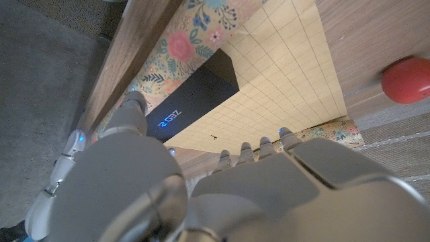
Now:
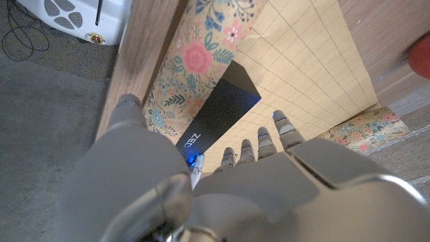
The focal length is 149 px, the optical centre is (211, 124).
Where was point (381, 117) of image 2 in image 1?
[346, 128]
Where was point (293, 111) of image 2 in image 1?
[274, 107]
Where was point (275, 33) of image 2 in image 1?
[262, 34]
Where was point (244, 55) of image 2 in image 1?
[232, 47]
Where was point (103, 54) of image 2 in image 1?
[98, 9]
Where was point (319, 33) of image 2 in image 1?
[301, 42]
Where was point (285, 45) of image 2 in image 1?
[270, 46]
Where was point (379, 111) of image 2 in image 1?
[345, 123]
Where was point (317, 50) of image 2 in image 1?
[298, 56]
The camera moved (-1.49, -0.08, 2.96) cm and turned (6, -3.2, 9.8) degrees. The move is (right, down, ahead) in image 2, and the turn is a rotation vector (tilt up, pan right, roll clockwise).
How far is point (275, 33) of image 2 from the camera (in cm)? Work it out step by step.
In image 1: (262, 34)
Lens distortion: small, but non-square pixels can throw off triangulation
Depth ≈ 17.7 cm
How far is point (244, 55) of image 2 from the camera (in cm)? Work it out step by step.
In image 1: (232, 47)
Lens distortion: small, but non-square pixels can throw off triangulation
Depth ≈ 18.9 cm
